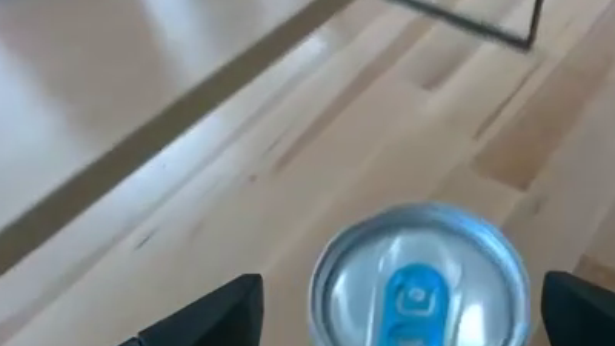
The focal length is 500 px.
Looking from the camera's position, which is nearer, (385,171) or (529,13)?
(385,171)

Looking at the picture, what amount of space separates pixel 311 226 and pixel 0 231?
0.591ft

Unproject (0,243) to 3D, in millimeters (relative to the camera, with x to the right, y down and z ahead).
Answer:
(-78, 18, 135)

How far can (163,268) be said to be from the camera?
0.964 feet

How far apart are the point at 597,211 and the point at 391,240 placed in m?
0.204

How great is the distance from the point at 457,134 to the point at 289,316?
0.518 feet

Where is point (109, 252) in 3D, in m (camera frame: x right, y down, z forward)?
(-0.117, 0.048, 0.309)

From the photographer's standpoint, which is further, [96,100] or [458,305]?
[96,100]

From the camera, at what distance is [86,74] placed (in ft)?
0.553

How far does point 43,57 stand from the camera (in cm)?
17.9

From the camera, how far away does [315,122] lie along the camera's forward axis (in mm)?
349

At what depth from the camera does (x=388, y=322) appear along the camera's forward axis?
0.349 feet

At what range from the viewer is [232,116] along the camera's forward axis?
36.8 cm

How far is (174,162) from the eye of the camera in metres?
0.348

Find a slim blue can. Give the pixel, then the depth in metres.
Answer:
(422,320), 0.105 metres

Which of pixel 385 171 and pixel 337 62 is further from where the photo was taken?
pixel 337 62

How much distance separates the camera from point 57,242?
1.055 feet

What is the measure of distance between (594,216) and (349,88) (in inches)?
7.30
